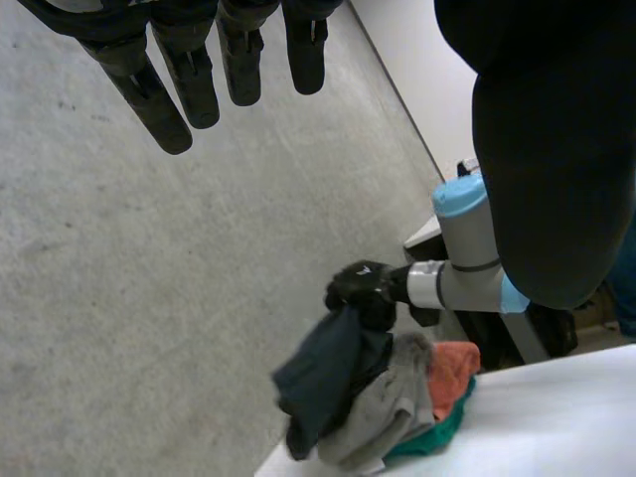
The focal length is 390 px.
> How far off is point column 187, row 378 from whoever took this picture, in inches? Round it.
26 in
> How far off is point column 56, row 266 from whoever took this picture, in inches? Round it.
22 in
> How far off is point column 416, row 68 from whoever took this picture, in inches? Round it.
71 in
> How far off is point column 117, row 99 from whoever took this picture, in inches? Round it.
29 in
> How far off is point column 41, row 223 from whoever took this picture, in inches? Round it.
23 in
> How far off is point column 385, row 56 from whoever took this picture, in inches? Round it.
73 in
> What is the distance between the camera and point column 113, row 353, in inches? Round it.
23 in
